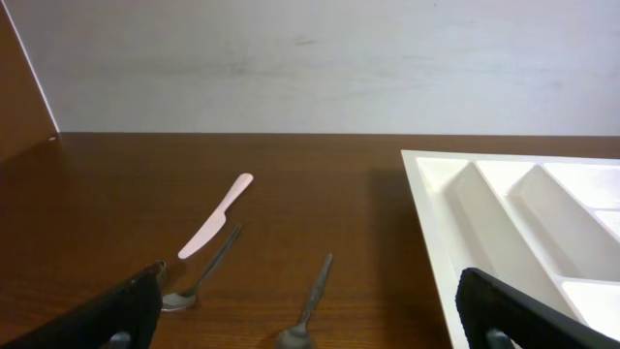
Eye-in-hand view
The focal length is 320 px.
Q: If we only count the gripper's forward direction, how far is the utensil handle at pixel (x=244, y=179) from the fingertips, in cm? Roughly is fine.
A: 34
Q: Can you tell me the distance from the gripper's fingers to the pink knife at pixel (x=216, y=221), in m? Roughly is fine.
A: 0.31
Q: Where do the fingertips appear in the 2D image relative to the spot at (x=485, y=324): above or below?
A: above
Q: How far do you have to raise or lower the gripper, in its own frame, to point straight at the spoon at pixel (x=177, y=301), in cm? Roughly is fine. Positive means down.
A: 15
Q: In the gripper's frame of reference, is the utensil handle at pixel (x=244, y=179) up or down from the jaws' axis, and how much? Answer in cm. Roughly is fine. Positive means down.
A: 14
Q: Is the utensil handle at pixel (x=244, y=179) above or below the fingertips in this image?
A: above
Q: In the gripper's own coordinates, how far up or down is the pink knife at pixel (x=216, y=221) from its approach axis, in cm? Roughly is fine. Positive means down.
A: 15
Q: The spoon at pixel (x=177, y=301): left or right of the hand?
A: left
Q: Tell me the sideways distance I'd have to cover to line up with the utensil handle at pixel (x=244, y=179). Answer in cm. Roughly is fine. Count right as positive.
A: -10
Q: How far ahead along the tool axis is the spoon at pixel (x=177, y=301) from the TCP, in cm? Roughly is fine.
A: 13
